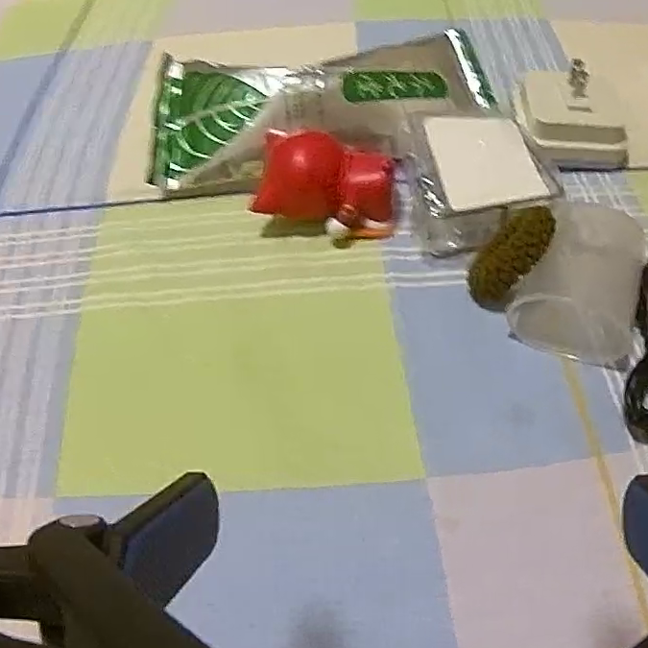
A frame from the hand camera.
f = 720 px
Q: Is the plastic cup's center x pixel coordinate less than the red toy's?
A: No
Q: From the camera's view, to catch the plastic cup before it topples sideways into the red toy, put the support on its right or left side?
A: Left
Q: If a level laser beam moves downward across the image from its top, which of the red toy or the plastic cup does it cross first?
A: The red toy
